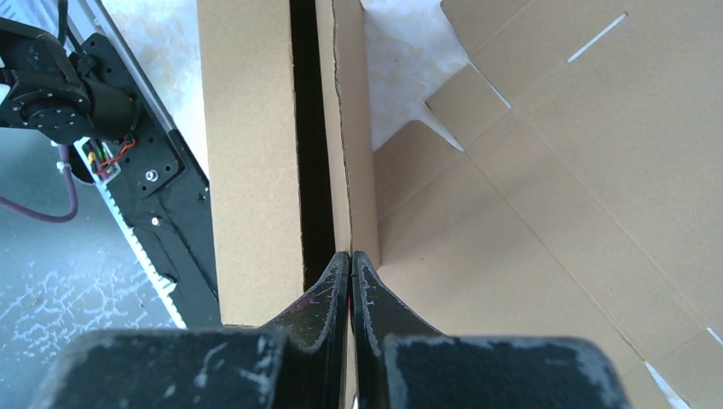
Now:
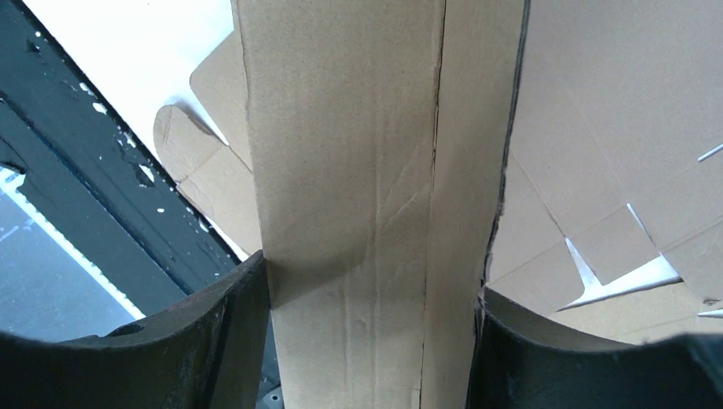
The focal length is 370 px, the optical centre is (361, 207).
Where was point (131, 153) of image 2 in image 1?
hidden
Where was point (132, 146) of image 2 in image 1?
hidden
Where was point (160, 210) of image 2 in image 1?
hidden
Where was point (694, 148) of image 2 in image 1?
out of view
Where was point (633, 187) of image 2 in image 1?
[696, 316]
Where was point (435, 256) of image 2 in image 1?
moved
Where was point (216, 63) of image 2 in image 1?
hidden
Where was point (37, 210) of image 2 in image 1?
[177, 311]
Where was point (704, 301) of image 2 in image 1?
out of view
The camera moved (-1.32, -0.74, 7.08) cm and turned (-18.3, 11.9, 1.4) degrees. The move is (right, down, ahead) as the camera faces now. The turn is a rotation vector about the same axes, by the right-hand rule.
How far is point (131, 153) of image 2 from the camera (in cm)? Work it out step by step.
Match in image 1: hidden, so can't triangulate
Estimated depth ≈ 31.2 cm
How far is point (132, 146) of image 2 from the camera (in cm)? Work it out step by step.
Match in image 1: hidden, so can't triangulate
Estimated depth ≈ 30.9 cm
